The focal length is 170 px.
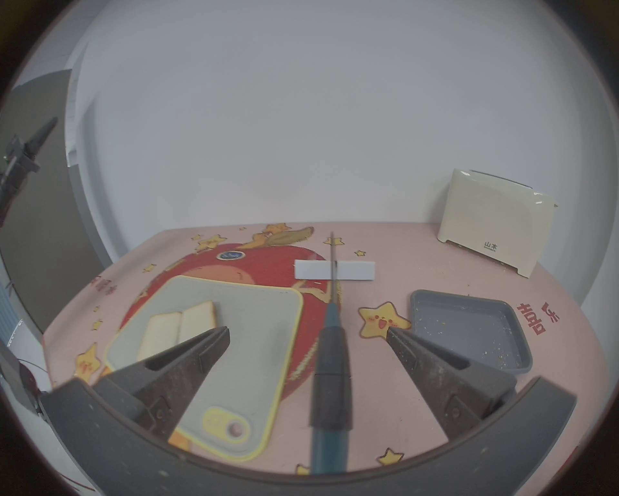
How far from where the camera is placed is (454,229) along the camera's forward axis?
0.31m

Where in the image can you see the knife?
(331,382)

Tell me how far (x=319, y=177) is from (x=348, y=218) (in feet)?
0.47

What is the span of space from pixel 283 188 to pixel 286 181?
0.073ft

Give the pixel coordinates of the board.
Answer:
[263, 336]

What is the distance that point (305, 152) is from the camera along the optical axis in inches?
16.26

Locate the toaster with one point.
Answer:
(497, 220)

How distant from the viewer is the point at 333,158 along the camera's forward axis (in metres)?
0.41

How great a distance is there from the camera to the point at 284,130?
0.39 metres

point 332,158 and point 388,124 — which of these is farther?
point 332,158

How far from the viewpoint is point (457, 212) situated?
0.30 m

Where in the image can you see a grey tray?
[471, 328]

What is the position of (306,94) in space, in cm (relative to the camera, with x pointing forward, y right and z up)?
(32.8, -0.6, 38.7)

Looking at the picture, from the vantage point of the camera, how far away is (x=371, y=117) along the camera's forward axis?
332 millimetres

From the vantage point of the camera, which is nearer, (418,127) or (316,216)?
(418,127)

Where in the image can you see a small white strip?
[355, 271]

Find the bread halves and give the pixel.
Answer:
(179,326)

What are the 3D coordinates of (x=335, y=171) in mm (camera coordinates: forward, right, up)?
(426, 73, 206)

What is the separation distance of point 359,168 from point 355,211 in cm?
11.6

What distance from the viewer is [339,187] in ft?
1.44

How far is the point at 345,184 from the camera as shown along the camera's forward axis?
43.1 cm

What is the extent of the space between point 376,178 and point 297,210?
0.24 meters
